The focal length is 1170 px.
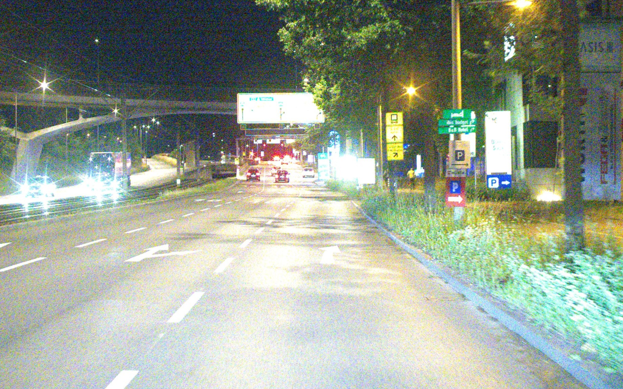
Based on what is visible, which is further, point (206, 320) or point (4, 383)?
point (206, 320)

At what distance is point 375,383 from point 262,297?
20.0 feet

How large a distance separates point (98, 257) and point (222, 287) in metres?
5.84

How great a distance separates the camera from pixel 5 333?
11033mm

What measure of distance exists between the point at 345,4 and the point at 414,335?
866 inches

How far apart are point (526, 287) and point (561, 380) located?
3.34 meters

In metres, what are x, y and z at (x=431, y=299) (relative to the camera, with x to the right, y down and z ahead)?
(1.50, 1.30, 14.61)

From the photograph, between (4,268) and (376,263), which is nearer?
(4,268)

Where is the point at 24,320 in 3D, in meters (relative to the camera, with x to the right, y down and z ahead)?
(-2.97, 1.29, 12.10)

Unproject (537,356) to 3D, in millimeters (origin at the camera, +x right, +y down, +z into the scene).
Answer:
(1930, 1375, 9984)

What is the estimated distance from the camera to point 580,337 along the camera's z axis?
964 cm

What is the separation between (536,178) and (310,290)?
60094 mm

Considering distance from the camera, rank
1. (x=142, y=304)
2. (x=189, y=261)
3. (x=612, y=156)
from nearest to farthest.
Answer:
(x=142, y=304) → (x=189, y=261) → (x=612, y=156)

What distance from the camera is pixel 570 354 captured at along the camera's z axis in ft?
30.8

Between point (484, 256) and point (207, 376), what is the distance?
10028 mm

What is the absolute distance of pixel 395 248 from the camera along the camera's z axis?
80.2 feet

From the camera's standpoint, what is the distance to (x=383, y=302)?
14.1m

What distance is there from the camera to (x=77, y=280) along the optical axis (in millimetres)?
16510

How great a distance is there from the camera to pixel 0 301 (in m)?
13.8

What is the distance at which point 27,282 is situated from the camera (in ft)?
52.4

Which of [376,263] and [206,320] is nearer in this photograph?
[206,320]

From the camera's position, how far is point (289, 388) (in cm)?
840

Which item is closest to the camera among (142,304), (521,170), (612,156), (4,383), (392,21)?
(4,383)
